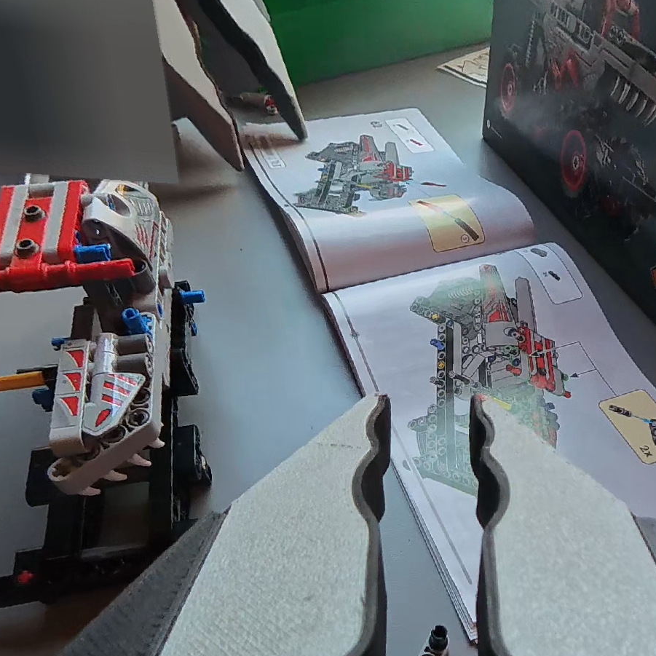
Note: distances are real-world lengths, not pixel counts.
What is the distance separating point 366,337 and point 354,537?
19.2 cm

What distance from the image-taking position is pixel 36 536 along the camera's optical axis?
0.741 ft

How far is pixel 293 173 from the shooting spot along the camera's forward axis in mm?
407

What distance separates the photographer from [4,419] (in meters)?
0.274

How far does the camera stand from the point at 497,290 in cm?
28.9

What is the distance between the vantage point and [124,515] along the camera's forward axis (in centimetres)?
22.7

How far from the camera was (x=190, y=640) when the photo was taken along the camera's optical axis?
2.79 inches

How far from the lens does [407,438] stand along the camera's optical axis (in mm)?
240

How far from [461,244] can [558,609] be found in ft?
0.898

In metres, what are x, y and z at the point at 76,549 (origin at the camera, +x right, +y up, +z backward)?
(-0.082, -0.075, -0.200)

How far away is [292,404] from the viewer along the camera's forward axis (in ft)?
0.866

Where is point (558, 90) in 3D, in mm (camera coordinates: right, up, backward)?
(127, 124, -335)

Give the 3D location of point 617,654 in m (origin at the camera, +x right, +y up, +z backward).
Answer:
(0.035, -0.039, -0.060)

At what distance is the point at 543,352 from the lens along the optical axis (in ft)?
0.878
